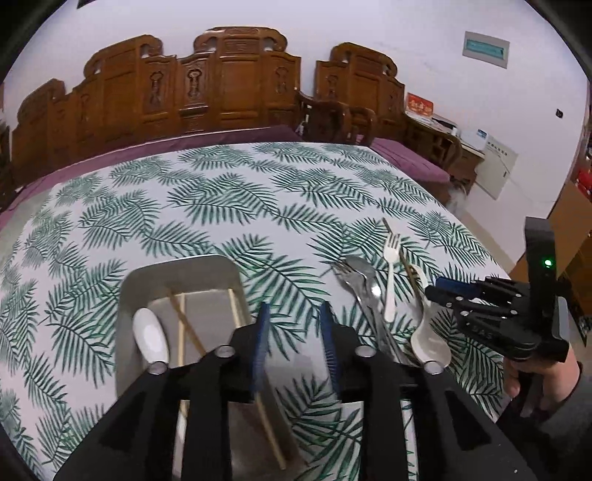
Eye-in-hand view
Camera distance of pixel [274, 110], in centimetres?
110.8 centimetres

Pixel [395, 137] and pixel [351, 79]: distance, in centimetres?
53.9 centimetres

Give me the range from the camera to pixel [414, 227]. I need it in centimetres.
40.0 centimetres

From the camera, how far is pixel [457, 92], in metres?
1.209 metres

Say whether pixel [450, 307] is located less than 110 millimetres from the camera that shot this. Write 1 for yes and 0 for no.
0

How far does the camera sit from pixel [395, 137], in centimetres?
140.1 centimetres

